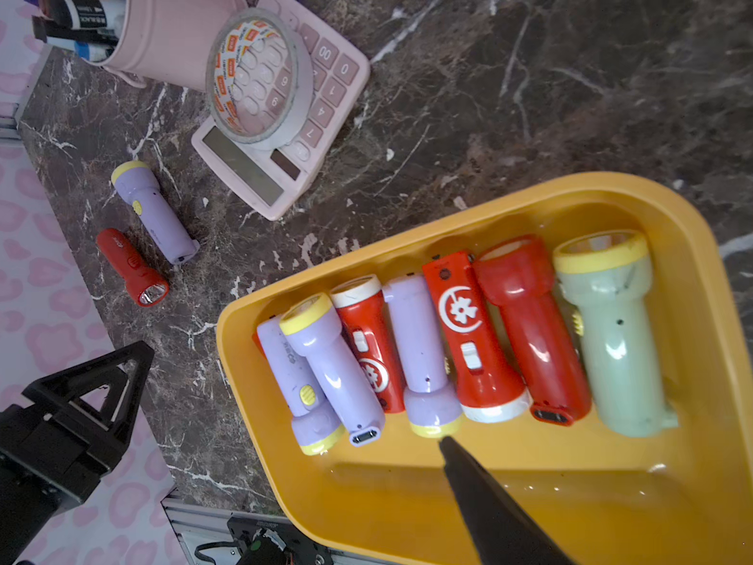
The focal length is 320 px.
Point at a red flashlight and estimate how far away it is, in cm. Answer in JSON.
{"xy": [148, 287], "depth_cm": 41.9}
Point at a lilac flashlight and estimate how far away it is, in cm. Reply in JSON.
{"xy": [311, 325], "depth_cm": 25.4}
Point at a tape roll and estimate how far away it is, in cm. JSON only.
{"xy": [253, 25], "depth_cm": 26.4}
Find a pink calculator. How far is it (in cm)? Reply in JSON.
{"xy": [269, 177], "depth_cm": 32.0}
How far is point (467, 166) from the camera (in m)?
0.255
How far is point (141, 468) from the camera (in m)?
0.623
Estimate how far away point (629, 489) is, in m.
0.227
